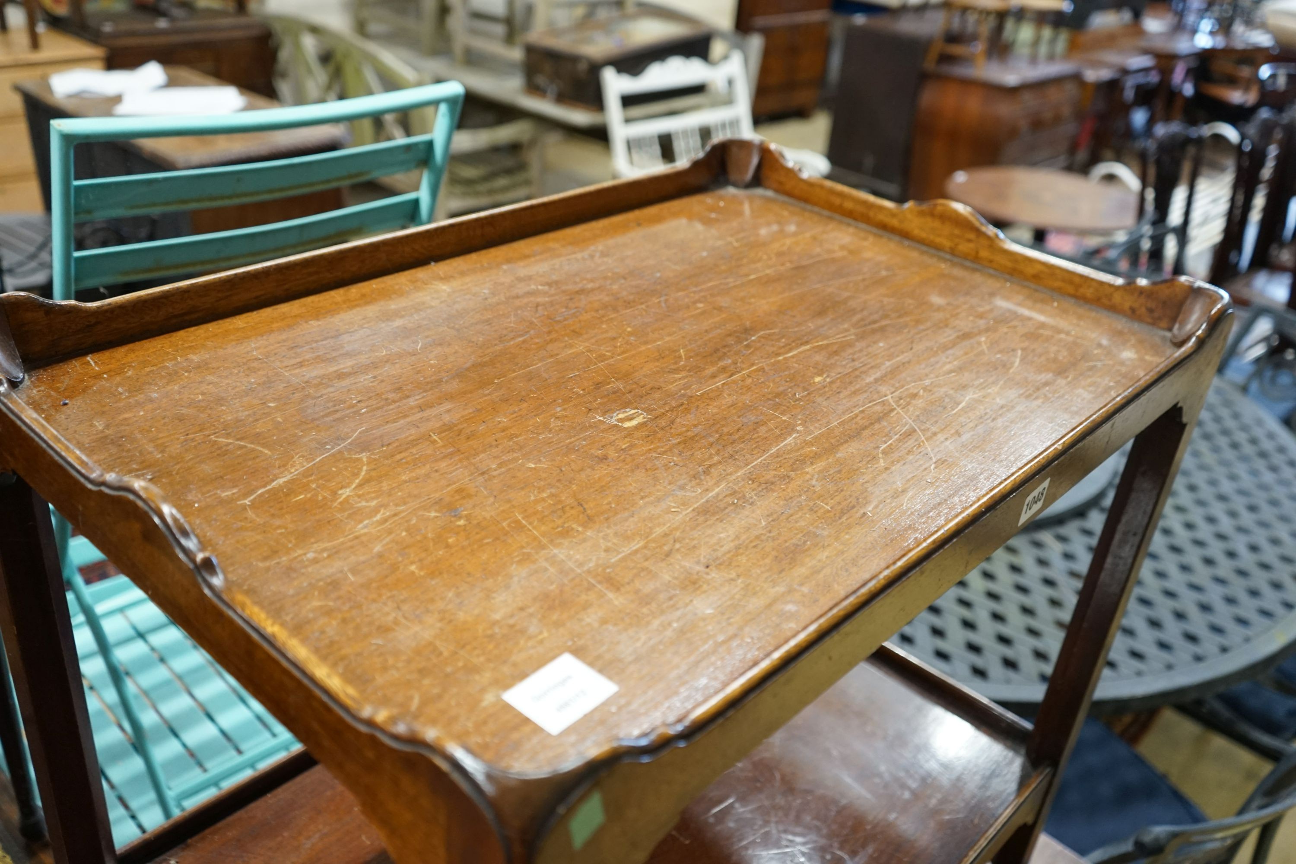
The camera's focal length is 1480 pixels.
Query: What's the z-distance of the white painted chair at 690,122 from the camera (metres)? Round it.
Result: Roughly 3.2 meters.
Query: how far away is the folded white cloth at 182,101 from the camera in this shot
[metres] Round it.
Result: Roughly 2.4 meters.
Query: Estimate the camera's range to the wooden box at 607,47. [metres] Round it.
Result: Roughly 3.6 meters.
